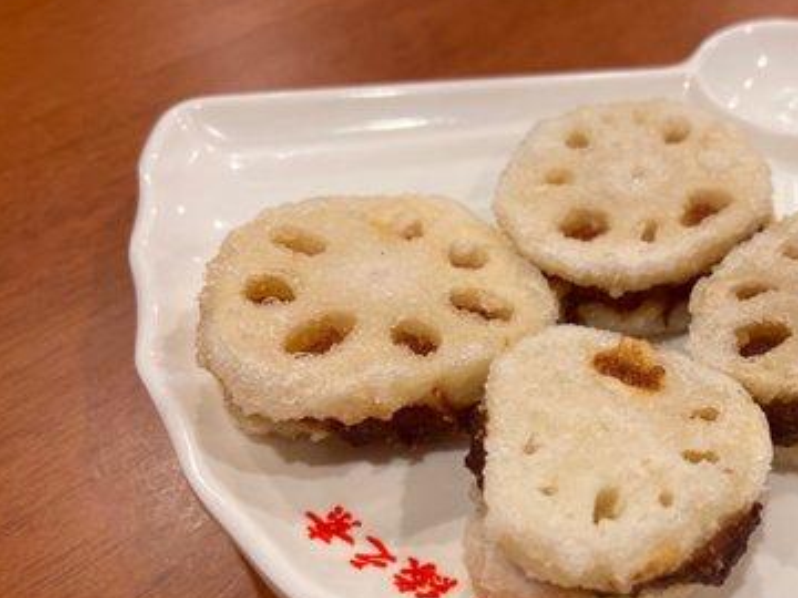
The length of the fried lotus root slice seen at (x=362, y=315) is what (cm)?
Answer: 6.5
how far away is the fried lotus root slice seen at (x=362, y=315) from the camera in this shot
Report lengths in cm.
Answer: 30.5
